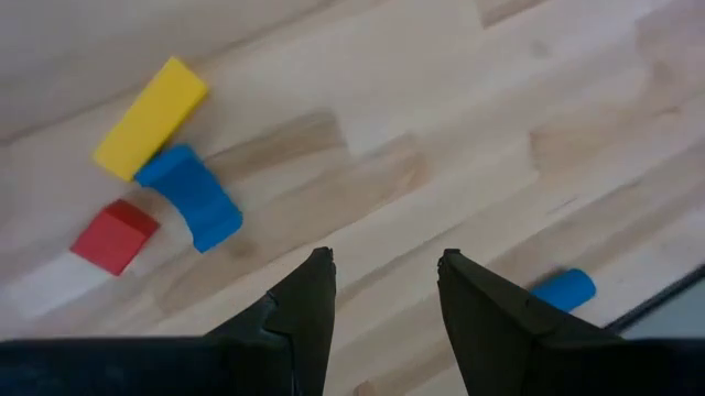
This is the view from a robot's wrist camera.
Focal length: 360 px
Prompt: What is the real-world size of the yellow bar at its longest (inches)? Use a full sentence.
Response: Measured along its longest side, the yellow bar is about 3.0 in.

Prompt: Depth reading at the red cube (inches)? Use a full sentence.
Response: The red cube is at a depth of 7.8 in.

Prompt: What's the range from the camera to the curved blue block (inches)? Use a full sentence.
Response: The picture puts the curved blue block at a depth of 8.6 in.

